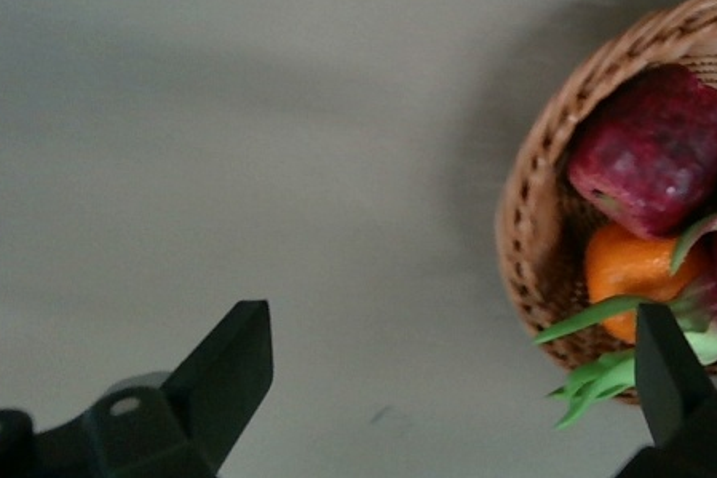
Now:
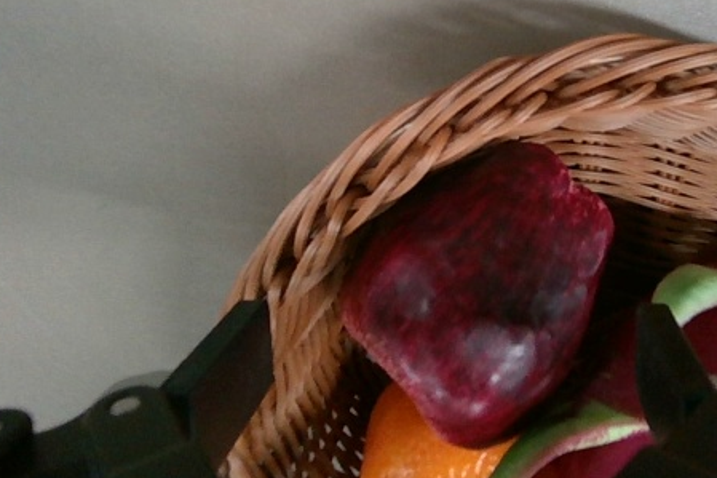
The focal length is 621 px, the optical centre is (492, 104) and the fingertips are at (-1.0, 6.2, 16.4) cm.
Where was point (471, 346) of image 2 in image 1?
[655, 171]
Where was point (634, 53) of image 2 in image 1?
out of view
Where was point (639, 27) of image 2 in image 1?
out of view
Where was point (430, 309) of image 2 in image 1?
[629, 154]
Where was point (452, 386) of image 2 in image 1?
[647, 193]
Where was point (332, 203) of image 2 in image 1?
[570, 105]
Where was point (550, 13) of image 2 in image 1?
out of view
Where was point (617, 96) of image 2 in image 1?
out of view
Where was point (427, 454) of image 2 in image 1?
[632, 255]
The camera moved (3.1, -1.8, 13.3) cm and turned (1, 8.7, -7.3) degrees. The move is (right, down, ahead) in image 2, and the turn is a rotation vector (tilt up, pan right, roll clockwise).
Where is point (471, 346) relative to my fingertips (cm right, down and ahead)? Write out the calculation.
Same point in image 1: (655, 171)
Lens distortion: small
With the camera's turn undone = (655, 171) rotated by (-1, -8.7, 7.3) degrees = (548, 194)
Shift in y = 194 − 346 = -152 px
Pixels from centre = 194 − 104 = 90 px
Depth = (focal length × move down − pixels from centre × move ahead) ÷ shift = (621 × (-1.8) − 90 × 13.3) ÷ (-152) = (-1117.8 − 1197) ÷ (-152) = -2314.8 ÷ (-152) = 15.2 cm
Right of the camera = (x − centre x) × depth ÷ focal length = (471 − 492) × 15.2 ÷ 621 = -0.5 cm
Down from the camera = (y − centre y) × depth ÷ focal length = (346 − 104) × 15.2 ÷ 621 = 5.9 cm
Offset = (right, down, depth) − fingertips = (-0.5, 5.9, 15.2) − (-1.0, 6.2, 16.4) = (0.5, -0.3, -1.2) cm
Between the fingers? yes
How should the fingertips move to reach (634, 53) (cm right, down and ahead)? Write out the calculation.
Same point in image 1: out of view, so can't triangulate
Estimated depth ≈ 16.1 cm
Right of the camera = (x − centre x) × depth ÷ focal length = (634 − 492) × 16.1 ÷ 621 = 3.7 cm
Down from the camera = (y − centre y) × depth ÷ focal length = (53 − 104) × 16.1 ÷ 621 = -1.3 cm
Offset = (right, down, depth) − fingertips = (3.7, -1.3, 16.1) − (-1.0, 6.2, 16.4) = (4.7, -7.5, -0.3) cm
Between the fingers? no
